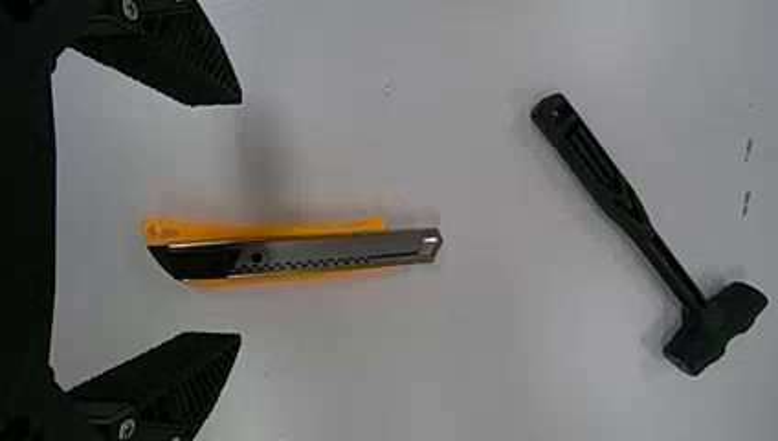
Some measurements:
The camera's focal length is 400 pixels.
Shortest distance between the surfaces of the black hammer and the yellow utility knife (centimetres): 8.5
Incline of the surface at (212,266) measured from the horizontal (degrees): 3
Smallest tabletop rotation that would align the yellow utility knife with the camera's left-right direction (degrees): 1
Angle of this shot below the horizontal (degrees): 78
